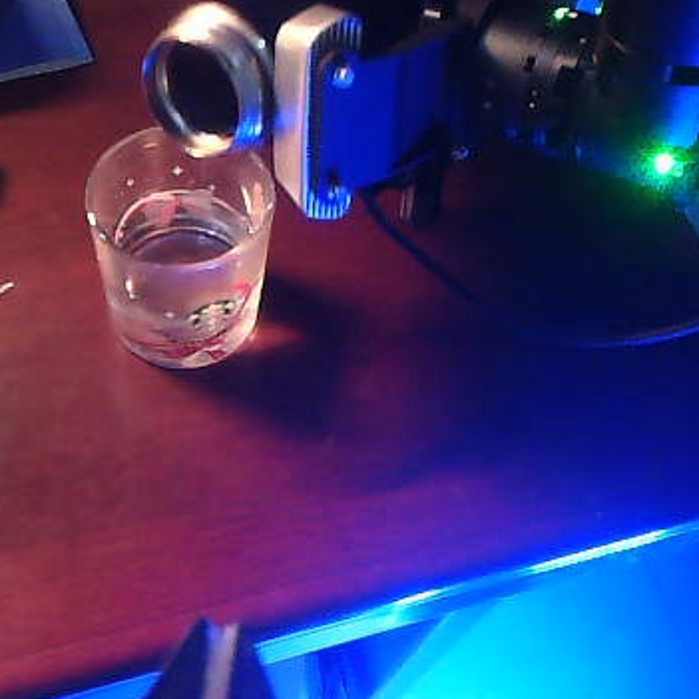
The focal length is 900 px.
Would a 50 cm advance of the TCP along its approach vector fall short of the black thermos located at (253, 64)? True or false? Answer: False
